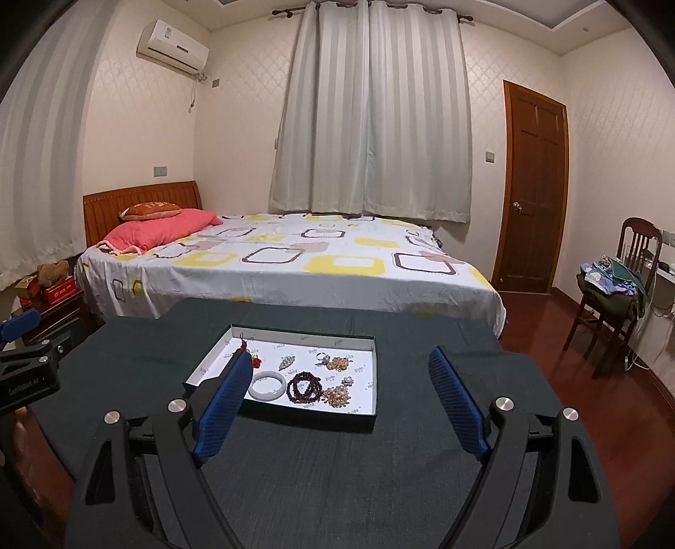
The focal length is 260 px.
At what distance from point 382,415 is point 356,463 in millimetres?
100

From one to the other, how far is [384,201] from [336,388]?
70.34 inches

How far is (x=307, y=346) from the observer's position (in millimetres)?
544

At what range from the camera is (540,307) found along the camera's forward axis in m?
1.871

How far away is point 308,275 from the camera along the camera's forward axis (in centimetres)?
77.7

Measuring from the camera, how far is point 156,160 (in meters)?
1.595

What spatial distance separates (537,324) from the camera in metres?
1.603

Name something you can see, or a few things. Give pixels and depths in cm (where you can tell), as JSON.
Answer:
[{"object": "white floor", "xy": [363, 359], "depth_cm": 50.8}, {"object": "dark bead bracelet", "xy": [305, 385]}, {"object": "white bangle", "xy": [267, 385]}, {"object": "chair", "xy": [610, 304]}, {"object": "wooden door", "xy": [534, 190], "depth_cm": 180.5}, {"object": "silver brooch", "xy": [287, 362], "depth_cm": 49.0}]

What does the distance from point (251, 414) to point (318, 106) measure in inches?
83.89

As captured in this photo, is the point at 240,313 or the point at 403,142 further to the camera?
the point at 403,142

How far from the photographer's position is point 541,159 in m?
1.684

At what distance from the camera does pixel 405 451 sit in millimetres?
305

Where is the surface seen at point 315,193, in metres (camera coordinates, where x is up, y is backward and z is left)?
(0.733, -2.007, 0.204)

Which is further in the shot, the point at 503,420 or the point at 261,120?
the point at 261,120

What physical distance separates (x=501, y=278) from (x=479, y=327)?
74.35 inches

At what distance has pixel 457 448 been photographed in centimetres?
29.8

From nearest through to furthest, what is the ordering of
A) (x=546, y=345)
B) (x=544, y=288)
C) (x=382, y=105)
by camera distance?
1. (x=546, y=345)
2. (x=382, y=105)
3. (x=544, y=288)

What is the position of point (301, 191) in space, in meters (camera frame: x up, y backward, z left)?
(0.764, -2.052, 0.330)
